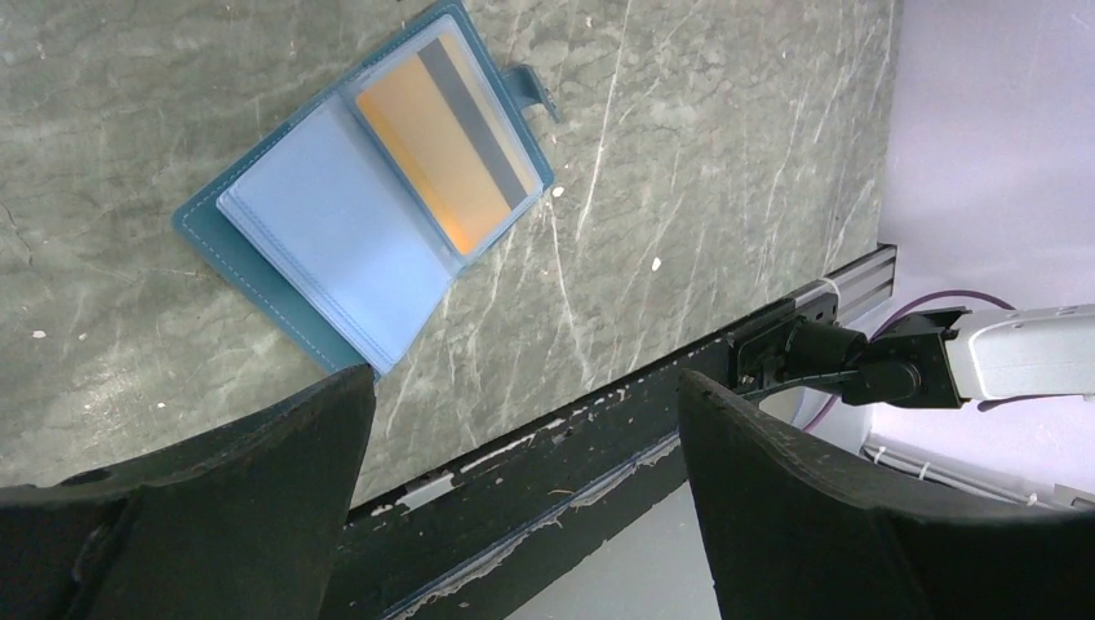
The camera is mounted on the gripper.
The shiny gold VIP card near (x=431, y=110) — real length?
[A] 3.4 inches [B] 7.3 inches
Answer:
A
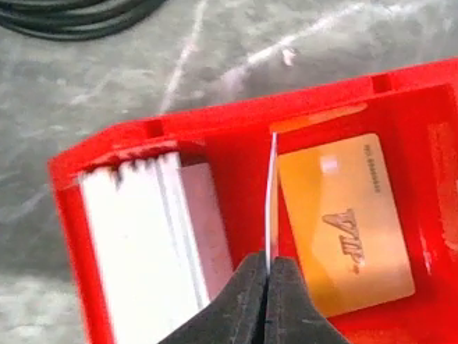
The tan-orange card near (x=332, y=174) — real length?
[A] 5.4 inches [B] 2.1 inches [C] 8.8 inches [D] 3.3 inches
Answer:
D
